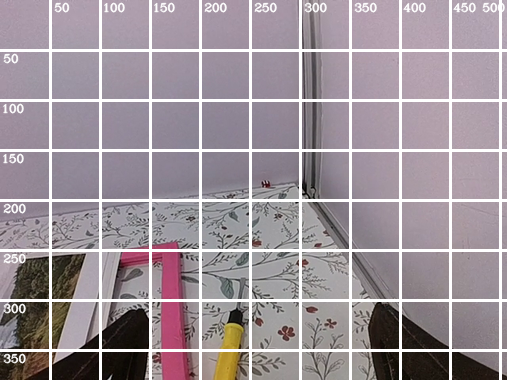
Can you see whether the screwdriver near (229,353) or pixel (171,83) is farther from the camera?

pixel (171,83)

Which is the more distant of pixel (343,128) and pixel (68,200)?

pixel (68,200)

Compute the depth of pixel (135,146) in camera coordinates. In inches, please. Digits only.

18

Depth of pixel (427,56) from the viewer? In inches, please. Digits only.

8

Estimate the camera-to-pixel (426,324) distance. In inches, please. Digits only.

9

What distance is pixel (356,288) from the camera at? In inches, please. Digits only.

11

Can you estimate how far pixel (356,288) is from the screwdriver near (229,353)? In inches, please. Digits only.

6

